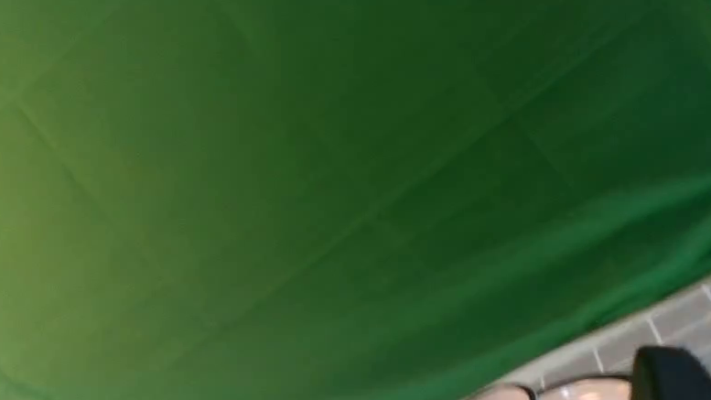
Looking through the camera, the spot at (397, 328) is about 703mm away.
The estimated depth of the spot at (568, 333) from the camera is 664mm.
The spot at (149, 52) has a depth from the camera of 659mm.
The distance between the lens and the spot at (30, 313) is 756mm.
